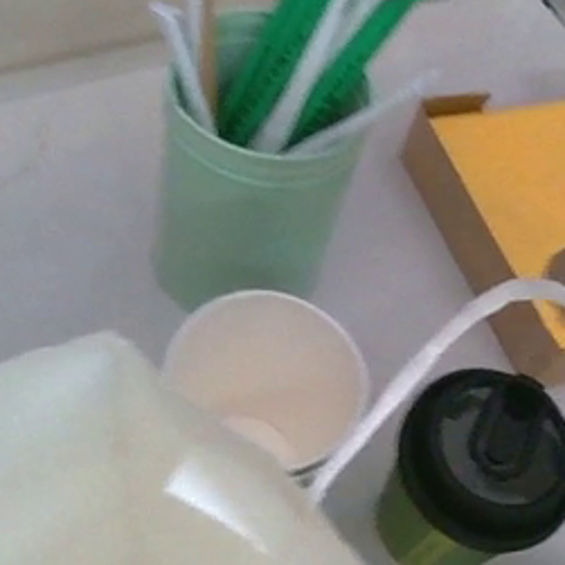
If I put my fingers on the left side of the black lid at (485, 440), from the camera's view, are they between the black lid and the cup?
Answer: yes
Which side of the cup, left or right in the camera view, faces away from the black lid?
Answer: left
